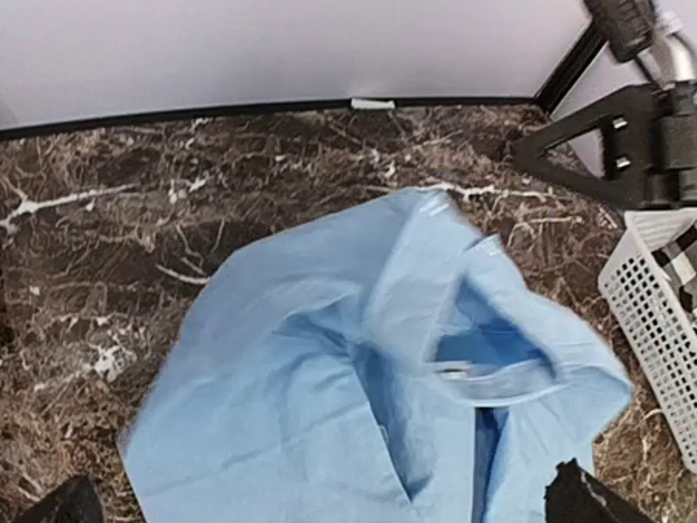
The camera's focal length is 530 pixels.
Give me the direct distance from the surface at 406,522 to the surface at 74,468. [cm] 23.2 centimeters
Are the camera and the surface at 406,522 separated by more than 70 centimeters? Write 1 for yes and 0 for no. 0
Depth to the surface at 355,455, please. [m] 0.358 meters
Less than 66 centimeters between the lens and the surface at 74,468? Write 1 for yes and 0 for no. 1
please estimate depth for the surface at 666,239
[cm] 65.6 centimeters
